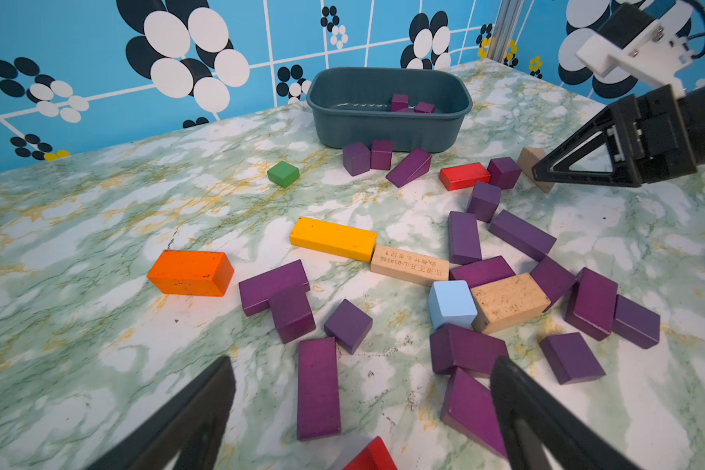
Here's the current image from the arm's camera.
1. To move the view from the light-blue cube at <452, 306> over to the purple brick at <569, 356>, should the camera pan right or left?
Right.
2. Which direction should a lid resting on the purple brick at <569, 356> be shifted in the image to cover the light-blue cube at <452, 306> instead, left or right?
Left.
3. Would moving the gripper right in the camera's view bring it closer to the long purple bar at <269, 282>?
No.
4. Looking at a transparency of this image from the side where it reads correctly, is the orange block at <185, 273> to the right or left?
Left.
